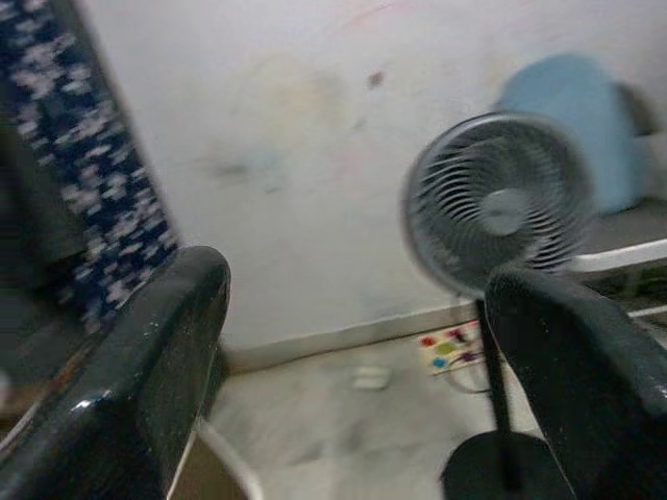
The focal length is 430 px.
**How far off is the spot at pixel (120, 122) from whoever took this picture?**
112.8 centimetres.

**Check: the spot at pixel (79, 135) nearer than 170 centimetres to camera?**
Yes.

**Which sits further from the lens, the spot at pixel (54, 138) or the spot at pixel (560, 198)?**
The spot at pixel (54, 138).

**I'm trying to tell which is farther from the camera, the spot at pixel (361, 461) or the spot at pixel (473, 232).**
The spot at pixel (361, 461).

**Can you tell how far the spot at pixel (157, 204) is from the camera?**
125.7 centimetres.

